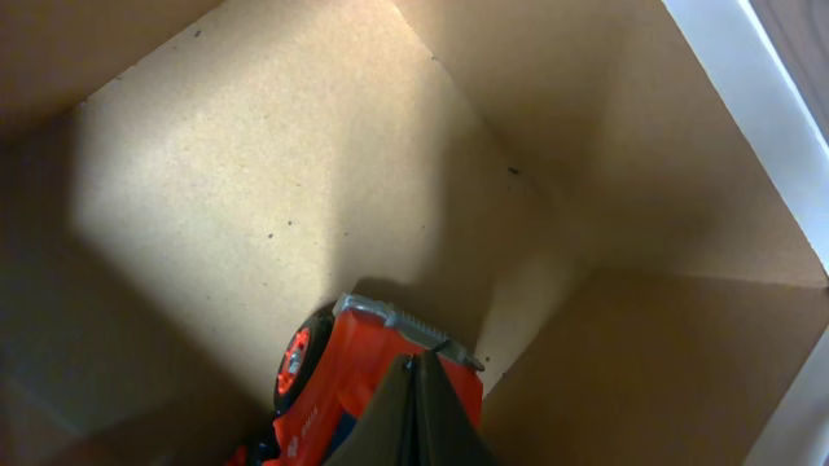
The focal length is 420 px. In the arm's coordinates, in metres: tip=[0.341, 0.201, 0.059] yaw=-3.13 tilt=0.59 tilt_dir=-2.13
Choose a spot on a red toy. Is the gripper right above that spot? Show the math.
Red toy: pixel (346, 344)
Going straight down, the gripper lands at: (369, 350)
Error right in the image ~ -0.007 m
Error up in the image ~ 0.002 m
Image right, in the arm's axes = (cos(yaw), sin(yaw)) = (cos(-3.13), sin(-3.13)) = (-1.000, -0.012)
Image up, in the arm's axes = (-sin(yaw), cos(yaw)) = (0.012, -1.000)
Move = error right * image right + error up * image up = -0.007 * (-1.000, -0.012) + 0.002 * (0.012, -1.000) = (0.007, -0.002) m
New position = tip + move = (0.341, 0.201) + (0.007, -0.002) = (0.348, 0.199) m
Length of the move = sqrt(0.007**2 + (-0.002)**2) = 0.007 m
Lined up (within 0.02 m)? 0.007 < 0.02, so yes
